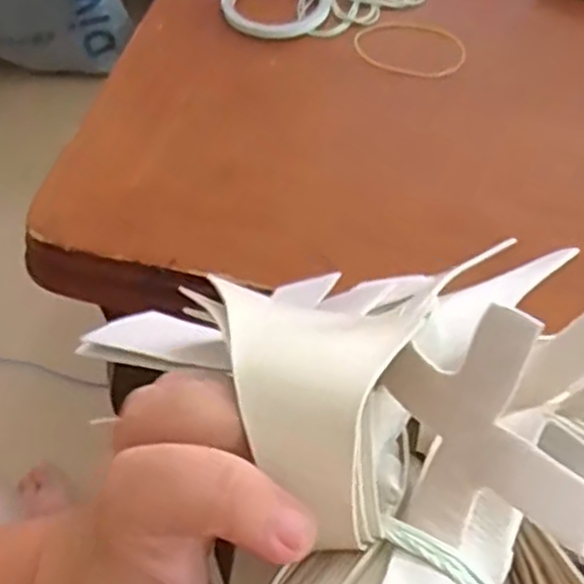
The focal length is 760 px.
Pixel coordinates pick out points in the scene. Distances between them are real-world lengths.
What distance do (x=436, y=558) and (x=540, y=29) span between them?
0.564 meters

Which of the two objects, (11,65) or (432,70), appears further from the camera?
(11,65)

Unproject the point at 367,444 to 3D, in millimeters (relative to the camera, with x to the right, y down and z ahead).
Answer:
(19, 38, 192)

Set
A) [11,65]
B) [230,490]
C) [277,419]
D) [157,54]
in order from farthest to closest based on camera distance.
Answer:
[11,65] → [157,54] → [277,419] → [230,490]

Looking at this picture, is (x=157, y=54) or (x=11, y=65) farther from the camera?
(x=11, y=65)

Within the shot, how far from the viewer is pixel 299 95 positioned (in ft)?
2.002

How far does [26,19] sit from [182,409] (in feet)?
3.715

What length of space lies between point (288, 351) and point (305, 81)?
0.459m

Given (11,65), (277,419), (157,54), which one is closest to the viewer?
(277,419)

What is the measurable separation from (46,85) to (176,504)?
48.97 inches

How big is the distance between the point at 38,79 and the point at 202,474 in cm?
125.2

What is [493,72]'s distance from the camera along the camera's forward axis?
0.622m

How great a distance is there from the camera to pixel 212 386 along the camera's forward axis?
0.662 ft

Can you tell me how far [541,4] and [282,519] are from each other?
0.616 m

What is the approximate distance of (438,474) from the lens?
0.685 ft

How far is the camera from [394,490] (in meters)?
0.213

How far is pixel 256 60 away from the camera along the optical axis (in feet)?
2.061

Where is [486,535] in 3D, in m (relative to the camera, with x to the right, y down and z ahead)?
(0.052, 0.064, 0.206)

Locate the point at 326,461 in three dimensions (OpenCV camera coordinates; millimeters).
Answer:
(8, 41, 188)

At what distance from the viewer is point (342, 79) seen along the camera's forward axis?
62.1 centimetres

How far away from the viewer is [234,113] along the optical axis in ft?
1.956

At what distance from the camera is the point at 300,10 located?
66.0 centimetres

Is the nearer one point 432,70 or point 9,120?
point 432,70
